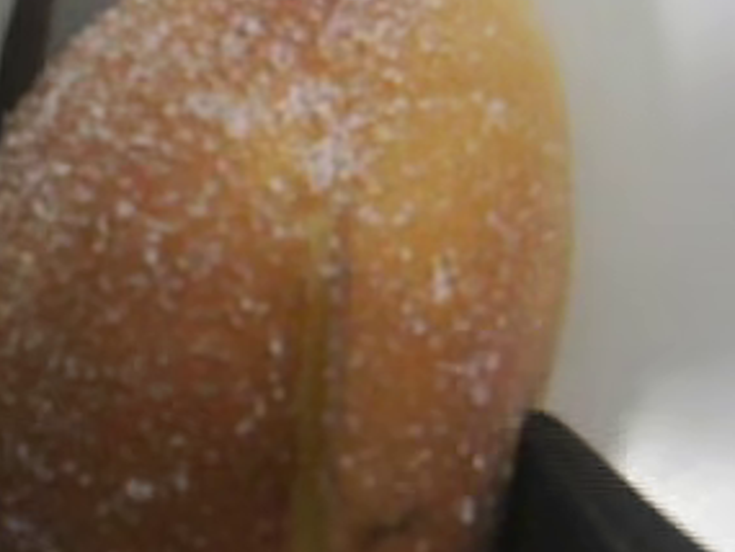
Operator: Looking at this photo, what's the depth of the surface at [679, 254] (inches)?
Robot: The surface at [679, 254] sits about 5.6 in away.
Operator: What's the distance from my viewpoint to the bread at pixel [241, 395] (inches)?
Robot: The depth is 4.0 in.
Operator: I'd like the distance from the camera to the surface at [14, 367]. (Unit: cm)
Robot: I'd estimate 10.4 cm.
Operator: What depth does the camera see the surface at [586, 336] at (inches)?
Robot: 5.8 in from the camera.
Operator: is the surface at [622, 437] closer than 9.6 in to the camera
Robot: Yes
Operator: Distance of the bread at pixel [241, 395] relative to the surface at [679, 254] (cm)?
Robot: It's about 6.1 cm.
